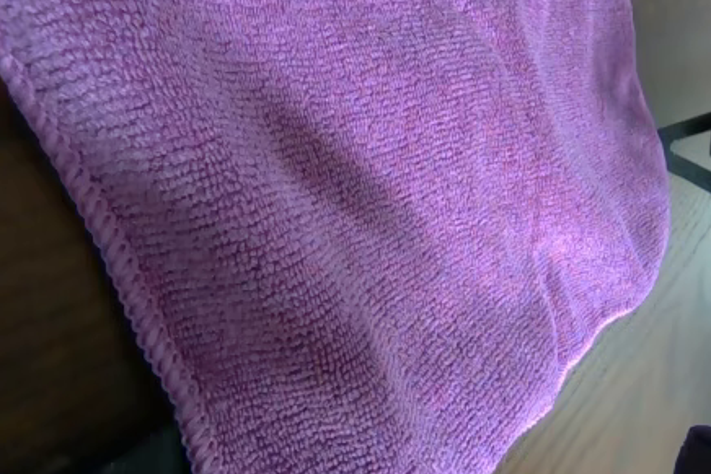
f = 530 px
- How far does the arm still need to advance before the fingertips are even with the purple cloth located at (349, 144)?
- ~2.3 in
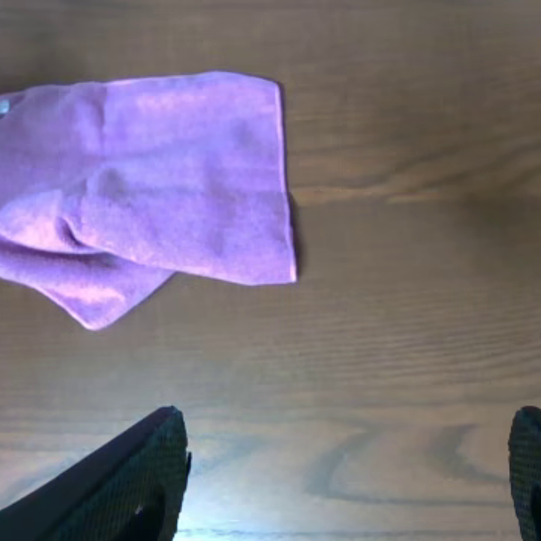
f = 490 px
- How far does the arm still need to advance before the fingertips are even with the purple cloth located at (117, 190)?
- ~10.7 in
